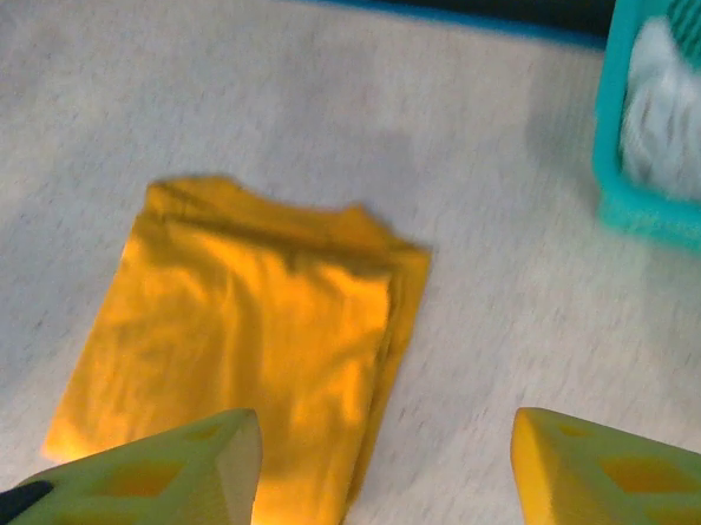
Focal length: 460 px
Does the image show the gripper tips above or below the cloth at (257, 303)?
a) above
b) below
b
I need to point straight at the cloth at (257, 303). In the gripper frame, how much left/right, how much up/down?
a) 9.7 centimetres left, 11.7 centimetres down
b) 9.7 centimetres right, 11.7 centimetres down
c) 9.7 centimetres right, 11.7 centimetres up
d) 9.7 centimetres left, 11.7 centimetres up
a
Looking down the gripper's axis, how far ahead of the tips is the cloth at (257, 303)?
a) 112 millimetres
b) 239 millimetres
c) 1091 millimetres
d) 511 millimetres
b
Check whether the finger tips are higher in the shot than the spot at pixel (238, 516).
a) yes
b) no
a
